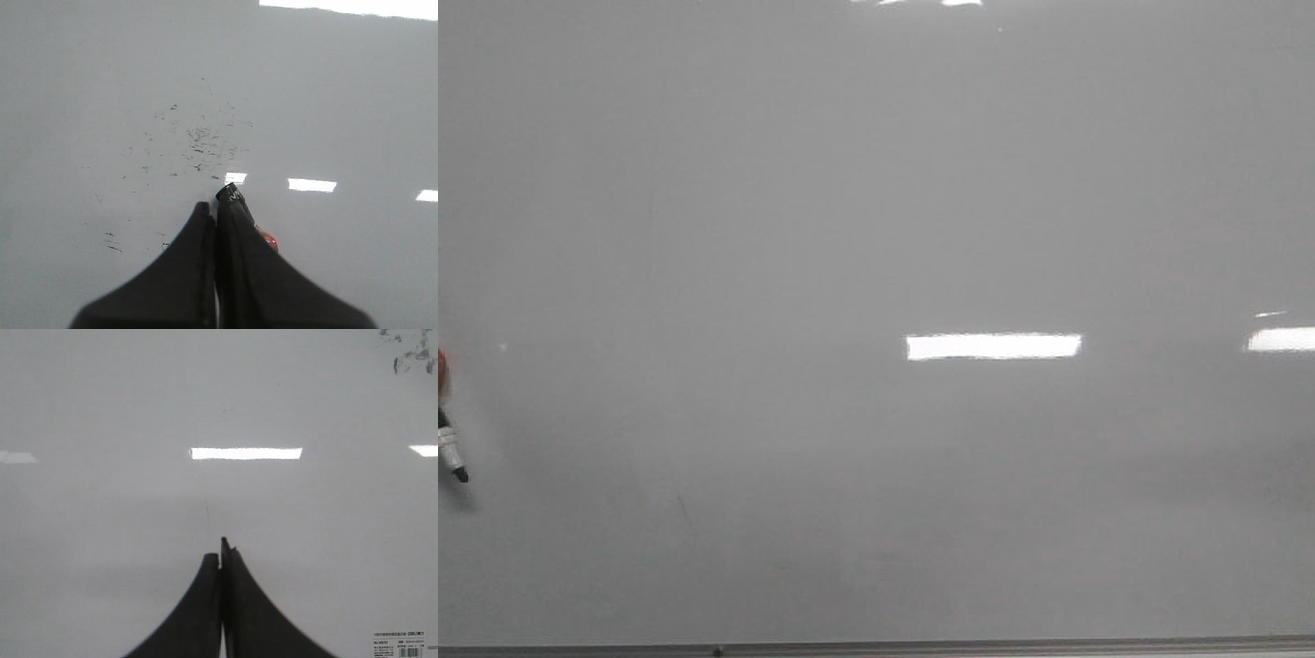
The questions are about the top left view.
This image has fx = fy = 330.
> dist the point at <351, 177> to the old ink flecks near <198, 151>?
Roughly 6.1 in.
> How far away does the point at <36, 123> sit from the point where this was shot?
Roughly 12.8 in from the viewpoint.
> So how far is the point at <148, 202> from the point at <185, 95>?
The distance is about 4.4 in.
